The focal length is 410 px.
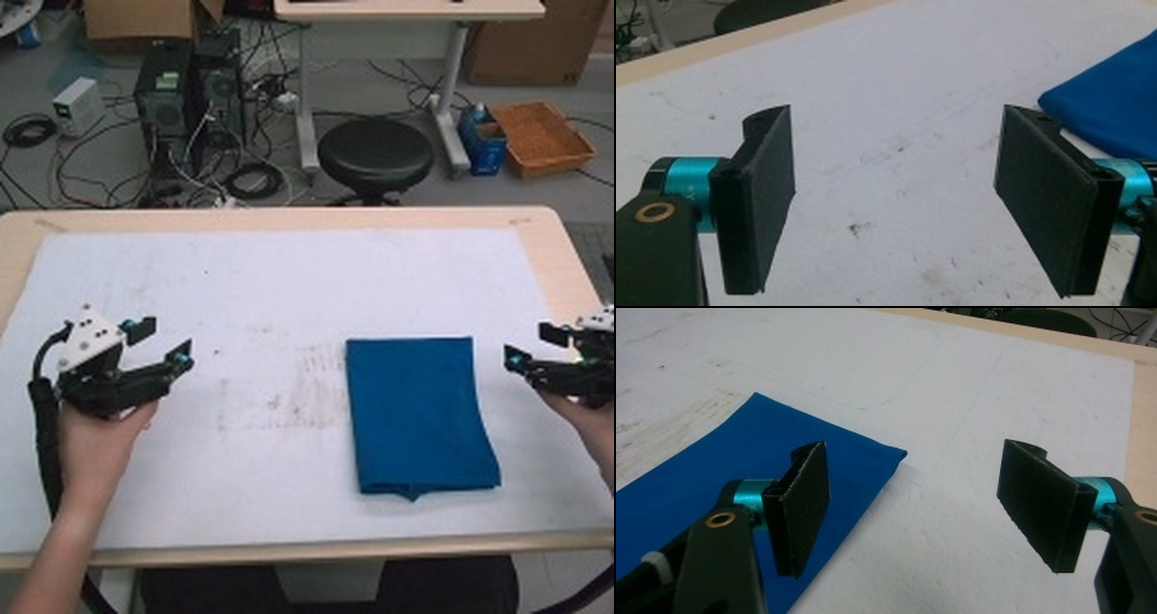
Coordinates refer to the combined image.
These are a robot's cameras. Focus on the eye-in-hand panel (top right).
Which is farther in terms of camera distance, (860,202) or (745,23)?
(745,23)

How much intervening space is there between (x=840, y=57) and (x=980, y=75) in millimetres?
133

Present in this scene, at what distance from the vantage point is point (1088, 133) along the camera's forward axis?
305 millimetres

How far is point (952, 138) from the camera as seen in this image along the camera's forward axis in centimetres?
30.3

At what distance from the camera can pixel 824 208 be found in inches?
9.82

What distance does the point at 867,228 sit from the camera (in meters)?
0.24

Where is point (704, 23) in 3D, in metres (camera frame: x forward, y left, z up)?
(1.977, 0.930, 0.662)

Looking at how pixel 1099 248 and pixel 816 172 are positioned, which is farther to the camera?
pixel 816 172

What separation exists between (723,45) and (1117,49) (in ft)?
1.32

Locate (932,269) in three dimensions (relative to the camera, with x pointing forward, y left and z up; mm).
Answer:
(222, -24, -62)

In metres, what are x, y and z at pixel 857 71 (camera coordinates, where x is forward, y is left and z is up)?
(0.369, 0.027, 0.075)

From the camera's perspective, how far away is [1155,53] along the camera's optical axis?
38.7 centimetres

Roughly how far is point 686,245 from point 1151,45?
451 millimetres

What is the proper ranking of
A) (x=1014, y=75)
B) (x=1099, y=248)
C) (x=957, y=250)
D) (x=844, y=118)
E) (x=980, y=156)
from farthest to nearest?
(x=1014, y=75) > (x=844, y=118) > (x=980, y=156) > (x=957, y=250) > (x=1099, y=248)

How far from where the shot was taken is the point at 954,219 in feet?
0.81

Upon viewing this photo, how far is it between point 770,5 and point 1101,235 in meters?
1.13

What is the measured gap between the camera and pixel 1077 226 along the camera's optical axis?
0.08m

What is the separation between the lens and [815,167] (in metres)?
0.28

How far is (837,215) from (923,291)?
68 mm

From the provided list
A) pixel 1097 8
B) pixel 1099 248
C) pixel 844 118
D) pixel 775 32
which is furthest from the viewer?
pixel 1097 8

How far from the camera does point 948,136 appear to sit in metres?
0.30

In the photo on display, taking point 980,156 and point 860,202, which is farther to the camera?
point 980,156

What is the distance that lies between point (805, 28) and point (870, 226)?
0.28 metres
